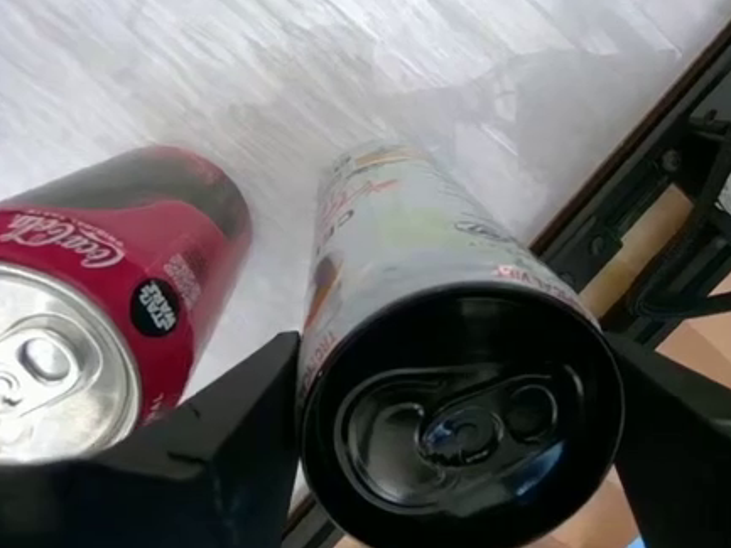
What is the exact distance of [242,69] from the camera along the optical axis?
0.701ft

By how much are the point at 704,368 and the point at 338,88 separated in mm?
229

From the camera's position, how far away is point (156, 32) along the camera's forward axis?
209 millimetres

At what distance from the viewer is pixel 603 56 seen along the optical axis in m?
0.212

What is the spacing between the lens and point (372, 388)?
0.088 m

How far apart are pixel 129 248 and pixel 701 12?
0.227 metres

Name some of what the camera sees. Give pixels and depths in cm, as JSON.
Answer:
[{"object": "red cola can", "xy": [32, 344], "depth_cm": 11.5}, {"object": "slim black-topped can", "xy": [454, 420], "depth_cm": 9.0}]

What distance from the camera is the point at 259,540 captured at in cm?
6.6

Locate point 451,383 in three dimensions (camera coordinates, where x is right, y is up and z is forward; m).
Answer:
(0.014, -0.018, 0.089)

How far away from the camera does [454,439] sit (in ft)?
0.299

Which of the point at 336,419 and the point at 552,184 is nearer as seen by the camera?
the point at 336,419

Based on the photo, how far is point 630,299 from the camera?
237 millimetres

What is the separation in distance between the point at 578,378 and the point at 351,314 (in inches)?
1.55

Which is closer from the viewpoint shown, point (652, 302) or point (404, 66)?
point (404, 66)

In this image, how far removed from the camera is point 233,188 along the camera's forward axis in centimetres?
22.5

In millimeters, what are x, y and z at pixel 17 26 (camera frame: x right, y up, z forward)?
(-127, 91, 208)

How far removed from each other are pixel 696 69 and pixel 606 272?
0.303 feet

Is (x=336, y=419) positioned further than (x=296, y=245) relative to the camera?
No
